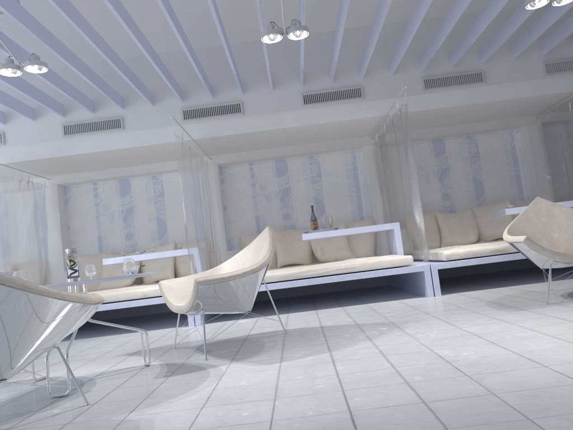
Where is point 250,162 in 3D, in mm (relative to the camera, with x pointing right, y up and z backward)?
(-498, 730, -6853)

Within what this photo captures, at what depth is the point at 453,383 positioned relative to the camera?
1788mm

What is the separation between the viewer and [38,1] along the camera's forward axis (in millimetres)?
4470

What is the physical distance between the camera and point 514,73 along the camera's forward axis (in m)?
5.71

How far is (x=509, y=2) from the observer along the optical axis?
5646 mm

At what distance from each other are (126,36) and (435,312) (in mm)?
4210

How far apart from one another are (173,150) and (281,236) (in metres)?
1.75

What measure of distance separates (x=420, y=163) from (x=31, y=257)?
519 cm

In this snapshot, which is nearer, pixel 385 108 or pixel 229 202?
pixel 385 108

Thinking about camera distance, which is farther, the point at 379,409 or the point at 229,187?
the point at 229,187

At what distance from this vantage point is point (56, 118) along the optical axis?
5789 millimetres

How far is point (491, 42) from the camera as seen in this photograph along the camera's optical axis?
5384 millimetres

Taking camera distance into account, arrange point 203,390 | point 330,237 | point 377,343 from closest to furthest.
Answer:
1. point 203,390
2. point 377,343
3. point 330,237

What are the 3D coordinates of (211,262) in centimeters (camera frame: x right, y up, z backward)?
(-89, -57, -587)

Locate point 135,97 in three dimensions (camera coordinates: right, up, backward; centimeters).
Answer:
(-176, 137, -579)

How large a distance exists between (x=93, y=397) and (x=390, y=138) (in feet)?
13.9

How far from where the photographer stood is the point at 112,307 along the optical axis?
4.57 m

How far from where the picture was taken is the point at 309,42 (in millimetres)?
5796

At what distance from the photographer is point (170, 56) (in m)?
5.82

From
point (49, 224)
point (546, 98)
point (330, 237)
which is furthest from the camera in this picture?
point (49, 224)

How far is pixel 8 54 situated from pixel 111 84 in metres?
1.76

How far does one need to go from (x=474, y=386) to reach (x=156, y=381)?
1.50m
